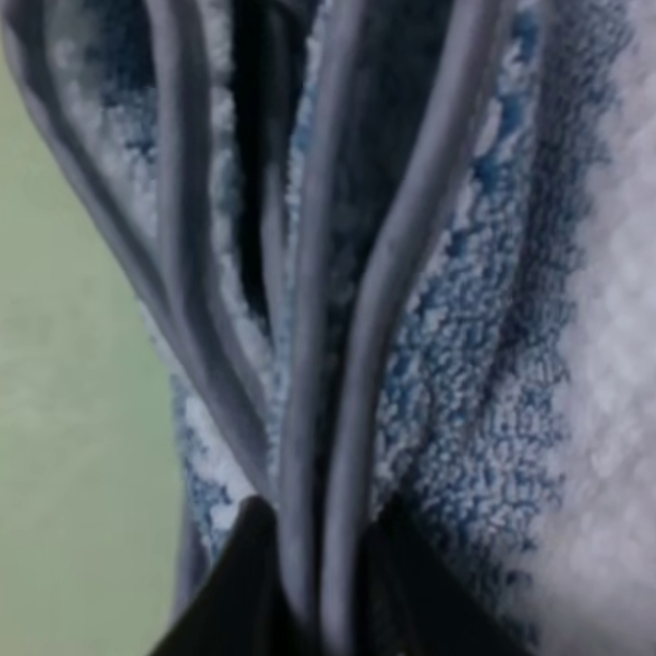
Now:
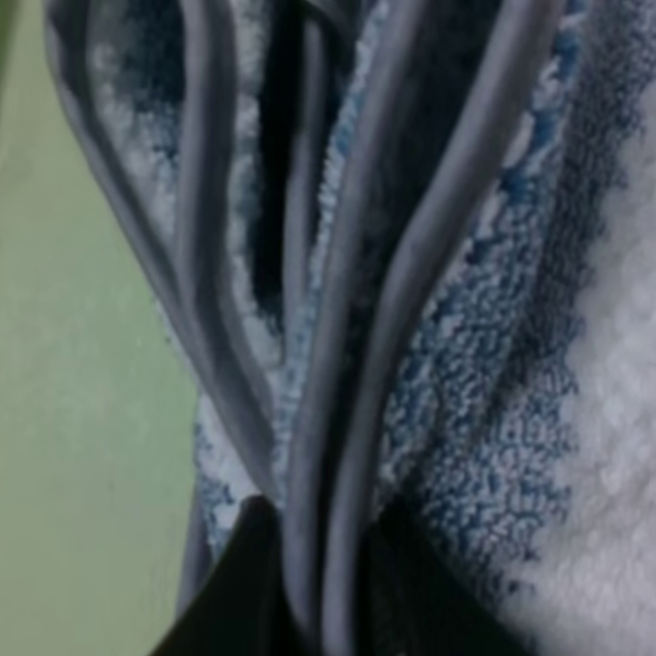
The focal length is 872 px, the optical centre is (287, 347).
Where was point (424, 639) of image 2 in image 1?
on the gripper
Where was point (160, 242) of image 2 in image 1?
moved
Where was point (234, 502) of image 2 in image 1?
moved
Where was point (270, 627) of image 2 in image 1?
on the gripper
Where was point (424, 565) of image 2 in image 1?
on the gripper
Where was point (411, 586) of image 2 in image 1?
on the gripper
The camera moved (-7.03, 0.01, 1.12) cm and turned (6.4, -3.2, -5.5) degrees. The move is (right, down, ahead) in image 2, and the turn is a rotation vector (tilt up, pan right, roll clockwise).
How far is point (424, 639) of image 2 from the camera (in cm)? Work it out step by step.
Same point in image 1: it moves with the camera, so can't triangulate
Estimated depth ~ 8.6 cm
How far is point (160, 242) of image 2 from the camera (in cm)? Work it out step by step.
Same point in image 1: it moved, so can't triangulate
Estimated depth ~ 11.6 cm
